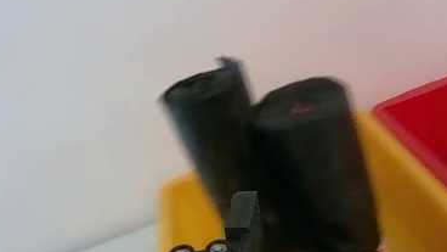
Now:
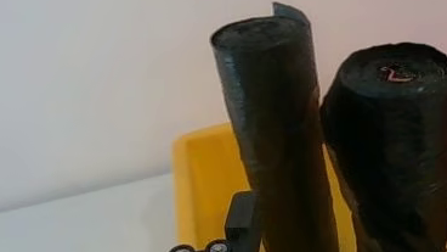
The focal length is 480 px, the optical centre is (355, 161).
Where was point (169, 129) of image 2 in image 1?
[155, 182]
